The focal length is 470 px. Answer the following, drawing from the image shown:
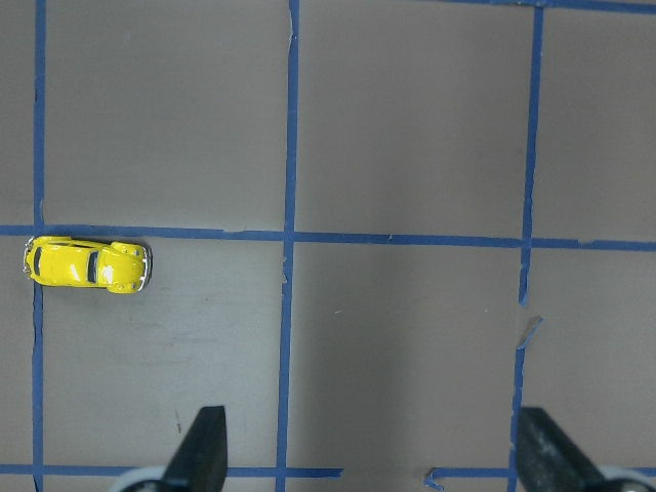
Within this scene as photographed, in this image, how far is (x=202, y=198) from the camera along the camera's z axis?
464mm

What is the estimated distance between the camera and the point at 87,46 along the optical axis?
45.0 cm

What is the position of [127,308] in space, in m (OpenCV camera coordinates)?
(-0.202, 0.062, 0.467)

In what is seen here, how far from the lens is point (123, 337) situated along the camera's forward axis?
468mm

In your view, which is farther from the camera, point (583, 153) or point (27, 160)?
point (583, 153)

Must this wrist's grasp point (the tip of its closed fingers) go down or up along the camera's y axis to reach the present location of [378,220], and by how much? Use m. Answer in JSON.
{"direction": "up", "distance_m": 0.083}

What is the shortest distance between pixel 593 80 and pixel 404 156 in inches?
8.28

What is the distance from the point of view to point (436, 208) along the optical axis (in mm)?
479

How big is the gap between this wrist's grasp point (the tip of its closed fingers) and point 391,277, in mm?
324

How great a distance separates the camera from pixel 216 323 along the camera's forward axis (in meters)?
0.472

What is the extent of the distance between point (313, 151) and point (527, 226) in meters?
0.231

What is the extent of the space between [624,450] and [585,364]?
0.106 m

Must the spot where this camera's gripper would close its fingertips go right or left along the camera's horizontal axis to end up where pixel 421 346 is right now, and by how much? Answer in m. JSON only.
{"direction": "right", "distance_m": 0.080}

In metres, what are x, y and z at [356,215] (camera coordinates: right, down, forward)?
(0.024, -0.029, 0.474)

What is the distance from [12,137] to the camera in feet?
1.478

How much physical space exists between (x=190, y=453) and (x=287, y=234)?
14.16 inches

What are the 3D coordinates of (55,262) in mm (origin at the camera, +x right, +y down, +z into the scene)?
(-248, 16, 424)

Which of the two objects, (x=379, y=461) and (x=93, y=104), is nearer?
(x=93, y=104)

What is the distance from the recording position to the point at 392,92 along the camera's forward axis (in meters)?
0.470

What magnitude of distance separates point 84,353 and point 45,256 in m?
0.105

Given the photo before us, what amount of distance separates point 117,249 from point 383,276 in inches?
10.09

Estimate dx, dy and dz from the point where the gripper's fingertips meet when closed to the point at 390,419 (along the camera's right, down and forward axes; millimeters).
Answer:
(47, 121, 327)

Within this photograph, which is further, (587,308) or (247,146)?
(587,308)

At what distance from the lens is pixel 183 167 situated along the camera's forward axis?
0.462 meters

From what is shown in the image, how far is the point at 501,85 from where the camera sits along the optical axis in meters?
0.476
